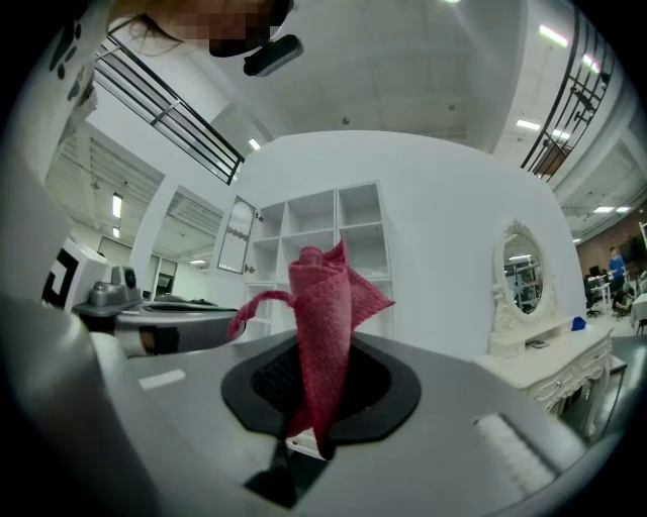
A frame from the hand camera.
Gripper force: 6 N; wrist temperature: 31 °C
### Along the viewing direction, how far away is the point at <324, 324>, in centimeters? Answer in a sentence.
The scene depth at the point at <324, 324> is 7.7 centimetres.

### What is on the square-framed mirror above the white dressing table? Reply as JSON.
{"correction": "The mirror above the white dressing table has an oval frame, not a square one."}

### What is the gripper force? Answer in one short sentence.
The gripper force is 6 N.

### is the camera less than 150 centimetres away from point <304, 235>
Yes.

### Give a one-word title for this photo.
Cloth

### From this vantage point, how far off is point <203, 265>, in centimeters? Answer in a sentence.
Point <203, 265> sits 483.2 centimetres from the camera.

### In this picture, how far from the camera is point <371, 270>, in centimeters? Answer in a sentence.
Along the camera's viewing axis, point <371, 270> is 97.2 centimetres out.

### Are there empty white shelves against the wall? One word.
Yes

